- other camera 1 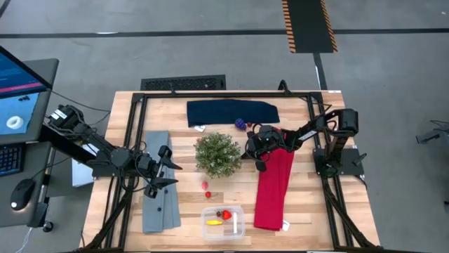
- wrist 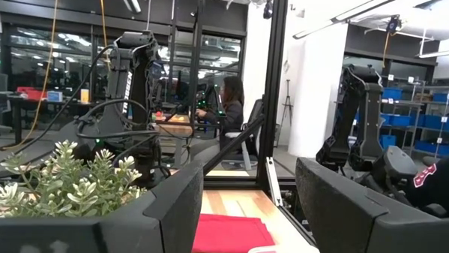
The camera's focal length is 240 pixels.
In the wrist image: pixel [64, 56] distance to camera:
393 centimeters
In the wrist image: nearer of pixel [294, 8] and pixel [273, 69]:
pixel [273, 69]
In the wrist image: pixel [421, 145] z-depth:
444 centimeters
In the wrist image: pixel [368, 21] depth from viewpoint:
459 centimeters
